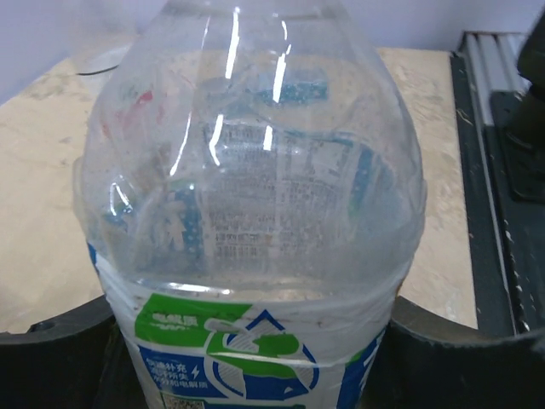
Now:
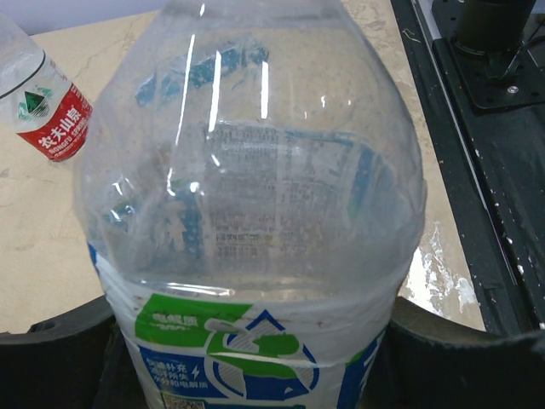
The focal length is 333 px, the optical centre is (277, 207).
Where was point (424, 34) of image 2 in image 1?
[477, 118]
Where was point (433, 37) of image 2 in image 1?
[486, 123]
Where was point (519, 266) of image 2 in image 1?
hidden
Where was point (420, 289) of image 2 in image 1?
hidden
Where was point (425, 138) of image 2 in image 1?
[459, 209]
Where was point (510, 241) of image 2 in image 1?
[526, 327]
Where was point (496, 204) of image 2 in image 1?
[518, 286]
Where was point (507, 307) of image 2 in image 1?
hidden
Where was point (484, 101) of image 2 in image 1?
[524, 190]
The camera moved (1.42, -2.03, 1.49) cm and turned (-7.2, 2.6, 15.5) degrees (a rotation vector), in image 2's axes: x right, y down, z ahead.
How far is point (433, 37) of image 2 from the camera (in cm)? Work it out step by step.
Match in image 1: (486, 123)
Lens distortion: small
Without the rotation = (486, 123) rotated by (7.2, -2.6, -15.5) degrees = (439, 27)
Shift in y = 27 − 37 = -10 px
Pixels from centre = 27 − 207 = -180 px
Depth = (focal length × move down − pixels from centre × move ahead) / shift = (333 × (-2.03) − (-180) × 1.49) / (-10) = (-675.99 − (-268.2)) / (-10) = -407.79 / (-10) = 40.8 cm
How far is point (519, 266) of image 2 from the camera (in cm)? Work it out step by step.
Match in image 1: hidden, so can't triangulate
Depth ≈ 25.2 cm
